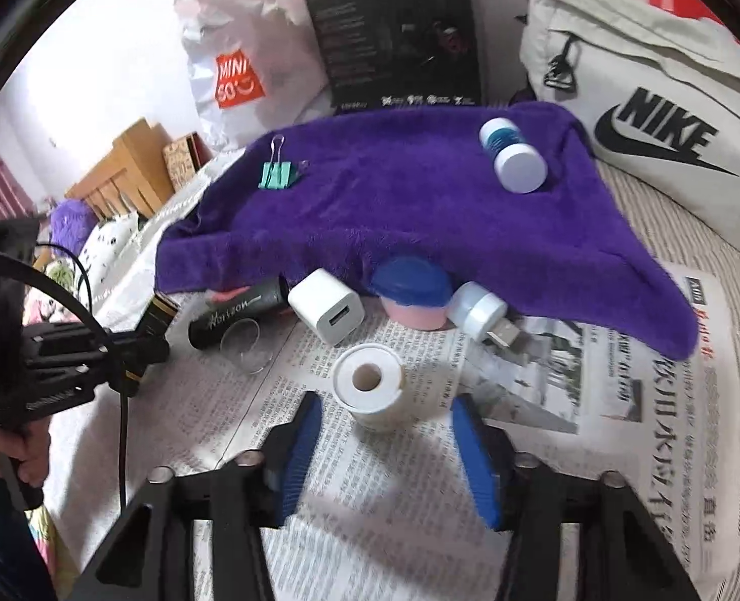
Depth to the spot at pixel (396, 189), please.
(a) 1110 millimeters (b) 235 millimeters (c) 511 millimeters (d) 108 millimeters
(b) 235 millimeters
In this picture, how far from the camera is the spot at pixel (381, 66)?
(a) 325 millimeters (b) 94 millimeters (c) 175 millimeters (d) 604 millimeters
(a) 325 millimeters
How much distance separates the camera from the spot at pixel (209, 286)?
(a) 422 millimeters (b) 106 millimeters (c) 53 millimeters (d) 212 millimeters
(d) 212 millimeters
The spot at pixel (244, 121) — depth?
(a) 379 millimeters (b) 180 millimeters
(a) 379 millimeters
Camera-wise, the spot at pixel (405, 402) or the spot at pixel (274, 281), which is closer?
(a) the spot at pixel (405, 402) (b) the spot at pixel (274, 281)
(a) the spot at pixel (405, 402)
